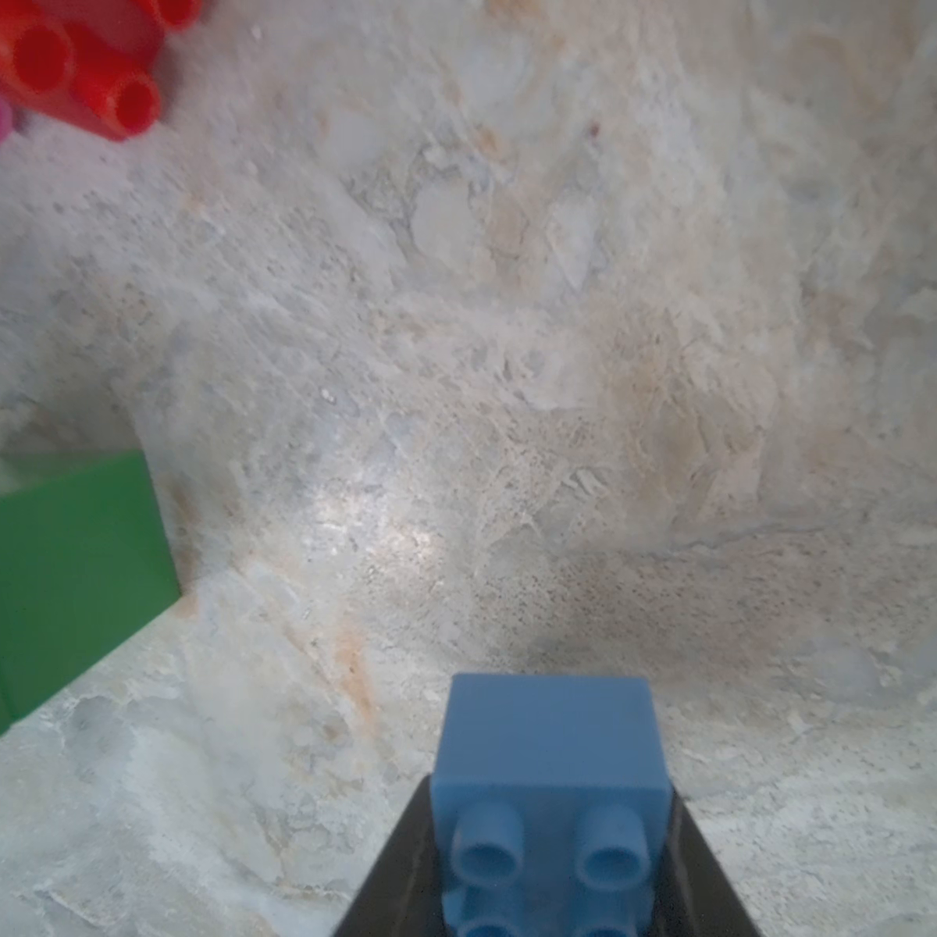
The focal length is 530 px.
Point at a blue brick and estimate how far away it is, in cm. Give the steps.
Position in the image: (550, 772)
Edge pixels: (432, 805), (670, 805)
Apparent size = 670 - 432 = 238 px
Real size ≈ 3.3 cm
Depth = focal length · real size / apparent size = 530 · 3.3 / 238 = 7.3 cm
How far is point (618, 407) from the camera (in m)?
0.10
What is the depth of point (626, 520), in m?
0.11
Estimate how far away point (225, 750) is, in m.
0.13
